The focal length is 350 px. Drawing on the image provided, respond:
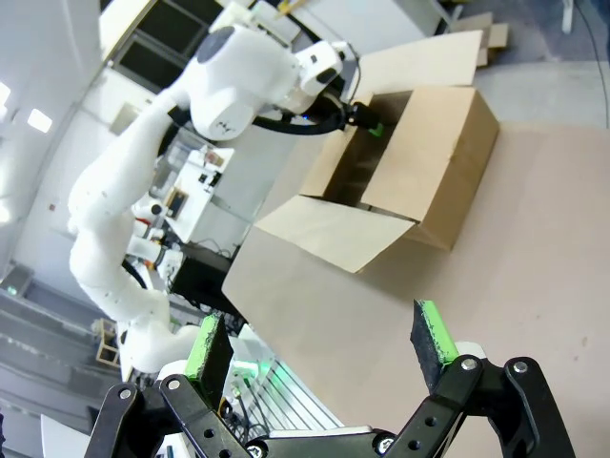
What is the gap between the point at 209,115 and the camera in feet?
1.513

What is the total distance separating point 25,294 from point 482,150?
5944 millimetres

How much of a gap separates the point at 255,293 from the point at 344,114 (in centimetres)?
55.9

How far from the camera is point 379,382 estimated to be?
1.711ft

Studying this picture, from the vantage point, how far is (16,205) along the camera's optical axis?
3866 millimetres

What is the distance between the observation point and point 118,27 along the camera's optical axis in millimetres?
4790

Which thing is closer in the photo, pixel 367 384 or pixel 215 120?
pixel 215 120

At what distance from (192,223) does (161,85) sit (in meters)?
5.094

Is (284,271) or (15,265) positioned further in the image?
(15,265)

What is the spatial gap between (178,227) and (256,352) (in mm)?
1293

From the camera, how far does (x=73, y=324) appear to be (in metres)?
4.258

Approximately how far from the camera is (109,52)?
4.861m

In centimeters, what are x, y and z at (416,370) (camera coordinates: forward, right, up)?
(48.2, 17.0, -20.5)

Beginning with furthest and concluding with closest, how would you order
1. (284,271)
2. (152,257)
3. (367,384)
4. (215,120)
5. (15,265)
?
1. (15,265)
2. (152,257)
3. (284,271)
4. (367,384)
5. (215,120)

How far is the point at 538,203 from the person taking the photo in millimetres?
430

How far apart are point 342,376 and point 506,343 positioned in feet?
0.983

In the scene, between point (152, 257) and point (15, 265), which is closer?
point (152, 257)

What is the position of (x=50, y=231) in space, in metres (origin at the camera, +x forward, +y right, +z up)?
(4.757, -4.323, 0.079)

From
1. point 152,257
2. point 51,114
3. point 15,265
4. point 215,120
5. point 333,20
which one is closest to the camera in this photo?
point 215,120

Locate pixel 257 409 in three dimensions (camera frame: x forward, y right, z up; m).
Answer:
(0.897, -0.136, -0.496)

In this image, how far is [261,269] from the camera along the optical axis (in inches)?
37.66

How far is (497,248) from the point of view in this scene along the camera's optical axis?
1.513 ft

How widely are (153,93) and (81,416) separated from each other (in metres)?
5.367
